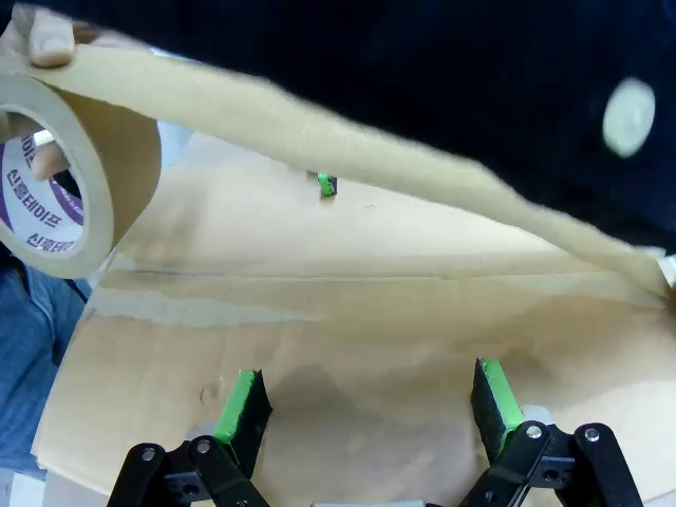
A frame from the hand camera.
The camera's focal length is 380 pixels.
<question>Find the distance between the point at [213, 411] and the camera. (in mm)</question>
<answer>Approximately 155 mm.</answer>
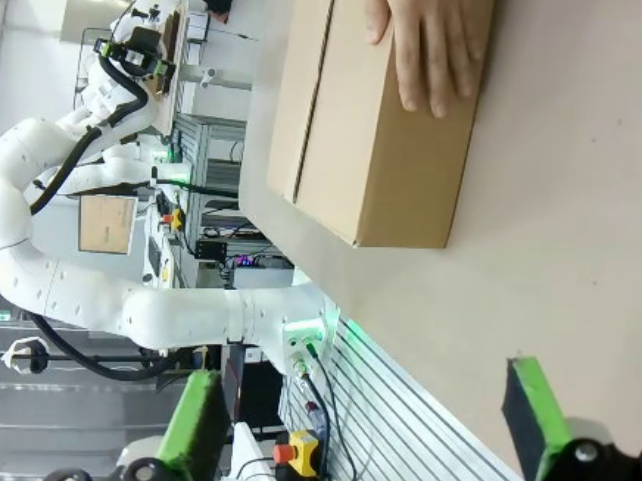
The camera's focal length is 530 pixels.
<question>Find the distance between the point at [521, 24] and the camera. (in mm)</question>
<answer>Approximately 407 mm.</answer>
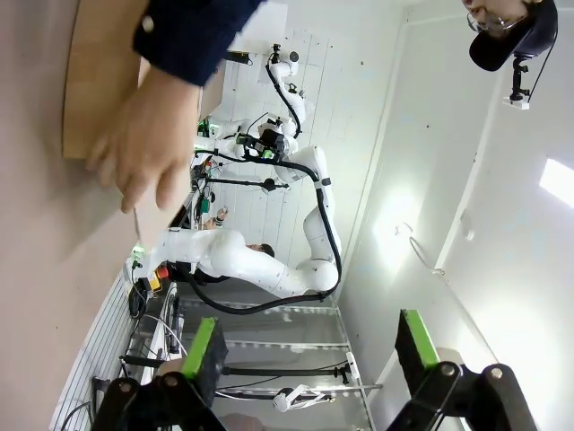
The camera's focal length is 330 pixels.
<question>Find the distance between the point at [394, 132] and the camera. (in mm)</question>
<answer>Approximately 3121 mm.</answer>
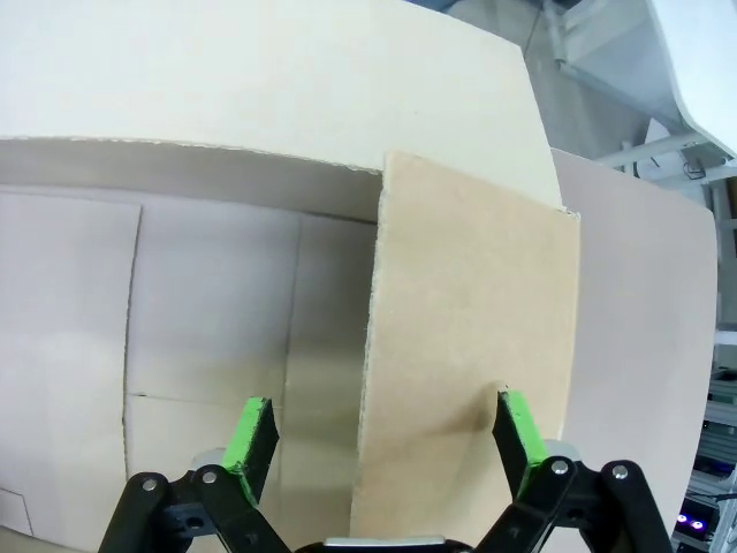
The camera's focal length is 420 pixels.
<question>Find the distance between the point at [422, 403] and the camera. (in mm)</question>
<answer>Approximately 134 mm.</answer>
